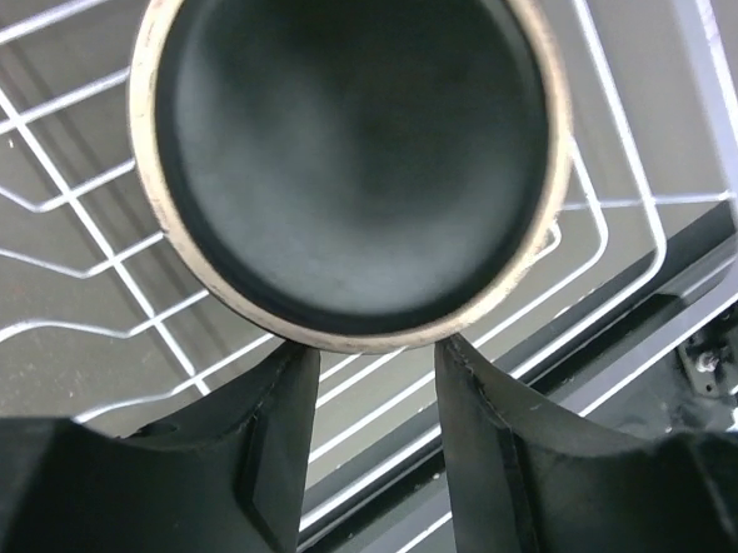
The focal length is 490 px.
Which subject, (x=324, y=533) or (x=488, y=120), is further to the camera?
(x=324, y=533)

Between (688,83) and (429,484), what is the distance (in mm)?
297

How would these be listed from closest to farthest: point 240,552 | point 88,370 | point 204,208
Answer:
1. point 240,552
2. point 204,208
3. point 88,370

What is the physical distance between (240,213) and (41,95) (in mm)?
158

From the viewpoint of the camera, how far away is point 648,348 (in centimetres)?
17.8

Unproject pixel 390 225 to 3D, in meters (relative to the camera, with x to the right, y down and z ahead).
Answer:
(0.005, -0.011, 0.108)

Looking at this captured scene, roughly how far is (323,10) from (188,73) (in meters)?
0.03

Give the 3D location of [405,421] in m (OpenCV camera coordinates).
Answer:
(0.021, 0.081, 0.275)

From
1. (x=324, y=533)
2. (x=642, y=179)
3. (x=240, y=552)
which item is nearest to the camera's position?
(x=240, y=552)

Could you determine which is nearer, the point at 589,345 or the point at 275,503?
the point at 275,503

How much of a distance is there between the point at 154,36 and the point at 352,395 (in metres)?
0.21

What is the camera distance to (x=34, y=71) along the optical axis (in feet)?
0.65

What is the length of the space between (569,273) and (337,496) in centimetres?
18.7

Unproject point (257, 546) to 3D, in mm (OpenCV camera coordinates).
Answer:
(-17, 42, 76)

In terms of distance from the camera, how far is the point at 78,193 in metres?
0.21

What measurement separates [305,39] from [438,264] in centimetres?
5.4

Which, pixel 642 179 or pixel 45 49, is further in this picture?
pixel 642 179

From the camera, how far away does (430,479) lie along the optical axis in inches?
11.34

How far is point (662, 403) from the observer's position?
32.7cm

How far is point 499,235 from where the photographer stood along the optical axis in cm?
11.0

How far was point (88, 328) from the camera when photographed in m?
0.22

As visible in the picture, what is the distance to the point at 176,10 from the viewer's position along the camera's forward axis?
3.59 inches

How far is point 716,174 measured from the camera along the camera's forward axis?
32.3 cm
